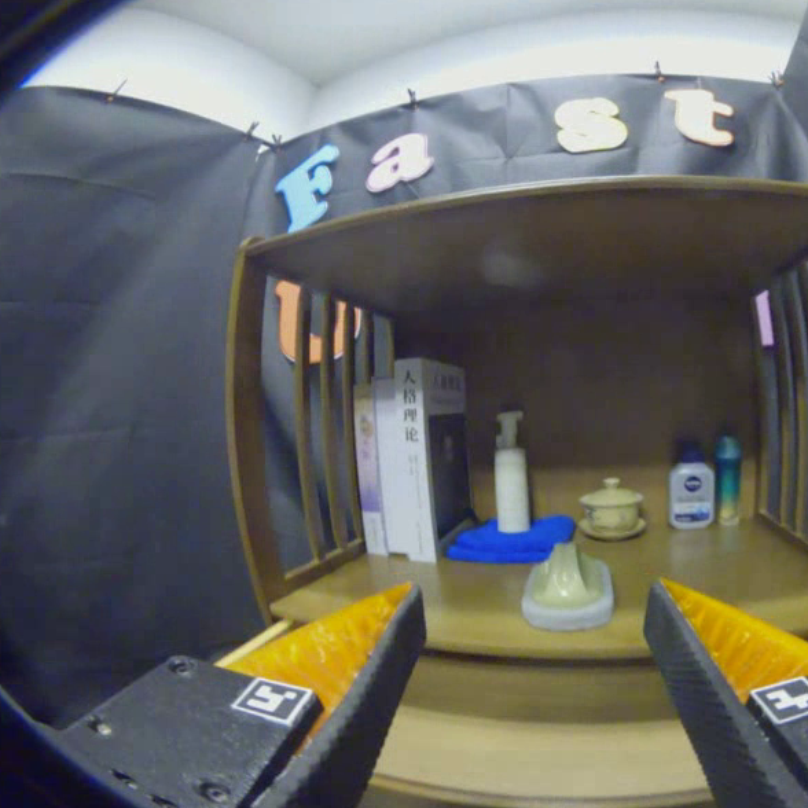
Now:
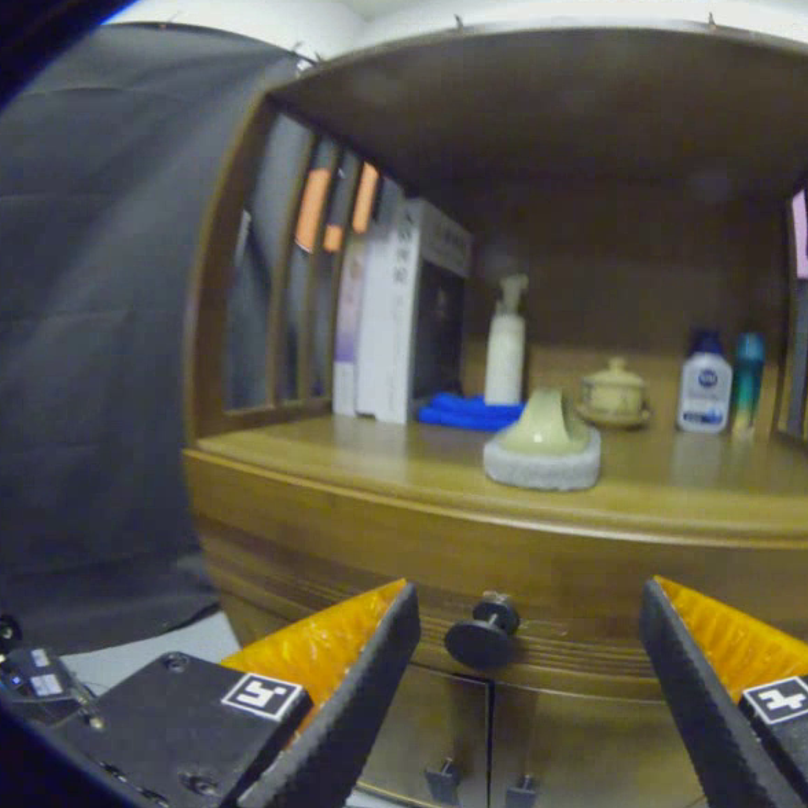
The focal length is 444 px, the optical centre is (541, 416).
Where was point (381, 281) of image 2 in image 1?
[393, 438]
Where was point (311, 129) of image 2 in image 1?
[299, 286]
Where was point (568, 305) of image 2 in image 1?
[561, 427]
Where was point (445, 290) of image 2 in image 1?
[450, 435]
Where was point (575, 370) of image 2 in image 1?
[575, 489]
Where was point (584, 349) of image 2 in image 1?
[581, 469]
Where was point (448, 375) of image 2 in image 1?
[462, 506]
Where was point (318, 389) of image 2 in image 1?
[351, 534]
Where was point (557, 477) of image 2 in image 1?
[583, 621]
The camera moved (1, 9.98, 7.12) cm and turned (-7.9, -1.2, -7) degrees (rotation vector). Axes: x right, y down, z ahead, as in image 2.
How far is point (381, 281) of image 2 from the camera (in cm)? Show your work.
Same point in image 1: (393, 438)
Lens distortion: too large to triangulate
Depth ≈ 42.4 cm
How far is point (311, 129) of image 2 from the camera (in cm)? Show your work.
Same point in image 1: (299, 286)
Lens distortion: too large to triangulate
Depth ≈ 32.0 cm
